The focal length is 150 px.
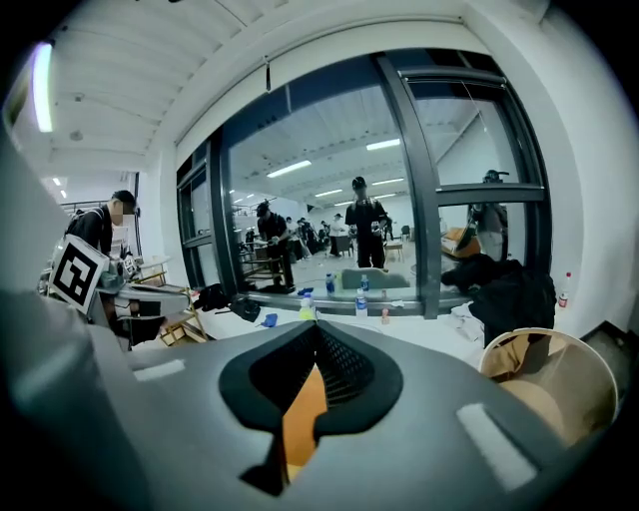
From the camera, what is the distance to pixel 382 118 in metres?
2.07

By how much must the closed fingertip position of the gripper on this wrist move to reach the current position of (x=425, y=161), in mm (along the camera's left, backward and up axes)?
(-526, -488, 498)

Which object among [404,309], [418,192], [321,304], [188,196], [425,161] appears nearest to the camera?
[425,161]

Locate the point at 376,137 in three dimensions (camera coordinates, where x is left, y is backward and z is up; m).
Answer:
(-1.188, -2.648, 2.408)

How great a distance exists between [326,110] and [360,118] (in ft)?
2.16

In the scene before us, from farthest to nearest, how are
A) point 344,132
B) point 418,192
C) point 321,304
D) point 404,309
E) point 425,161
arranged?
point 344,132
point 321,304
point 404,309
point 418,192
point 425,161

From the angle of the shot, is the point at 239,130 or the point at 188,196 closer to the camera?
the point at 239,130

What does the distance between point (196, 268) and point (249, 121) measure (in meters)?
1.94

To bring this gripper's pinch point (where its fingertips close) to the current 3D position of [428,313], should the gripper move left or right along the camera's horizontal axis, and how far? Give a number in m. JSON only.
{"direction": "right", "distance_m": 0.601}

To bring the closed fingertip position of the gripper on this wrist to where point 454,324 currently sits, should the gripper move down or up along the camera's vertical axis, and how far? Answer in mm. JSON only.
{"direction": "down", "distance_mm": 322}

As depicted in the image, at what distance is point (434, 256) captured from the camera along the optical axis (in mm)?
652

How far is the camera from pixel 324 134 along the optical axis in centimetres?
251.5

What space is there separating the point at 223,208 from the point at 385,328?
1662mm

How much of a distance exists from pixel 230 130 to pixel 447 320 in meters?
2.38

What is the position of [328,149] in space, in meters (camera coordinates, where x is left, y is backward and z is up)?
(-0.190, -3.063, 2.320)

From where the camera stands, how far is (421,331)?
629 mm

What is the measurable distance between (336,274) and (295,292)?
0.44 m

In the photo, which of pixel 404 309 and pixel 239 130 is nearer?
pixel 404 309

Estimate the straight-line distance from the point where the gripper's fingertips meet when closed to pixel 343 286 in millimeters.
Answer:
1256

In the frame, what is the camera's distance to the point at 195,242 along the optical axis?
4.823ft

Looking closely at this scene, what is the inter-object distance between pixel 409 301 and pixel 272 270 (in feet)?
5.36

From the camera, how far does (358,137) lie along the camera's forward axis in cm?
271.2

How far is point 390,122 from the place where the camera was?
2.17 meters

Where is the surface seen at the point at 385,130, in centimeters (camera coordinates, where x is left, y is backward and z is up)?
(-131.7, -243.9, 244.5)

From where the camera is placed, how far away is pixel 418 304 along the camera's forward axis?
78.1cm

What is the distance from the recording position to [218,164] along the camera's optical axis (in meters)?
1.24
